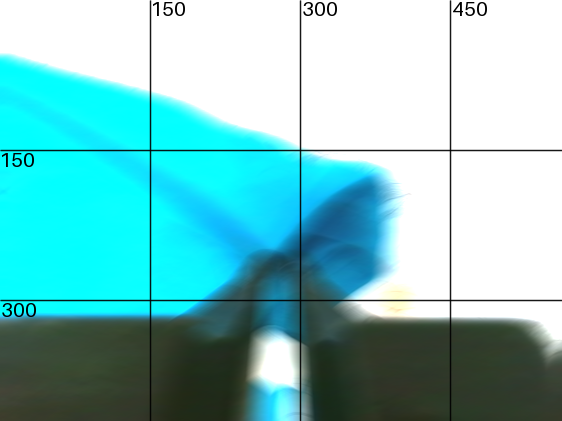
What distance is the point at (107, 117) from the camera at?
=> Estimated at 16.9 cm.
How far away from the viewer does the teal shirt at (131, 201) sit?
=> About 17.7 cm from the camera.
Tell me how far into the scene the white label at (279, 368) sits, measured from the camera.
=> 19.0 cm or so.
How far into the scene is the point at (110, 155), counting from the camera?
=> The camera is 17.3 cm from the point at (110, 155).
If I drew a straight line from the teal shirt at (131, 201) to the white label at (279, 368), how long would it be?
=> Estimated: 12.0 cm.
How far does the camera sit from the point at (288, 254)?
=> Its depth is about 16.3 cm.
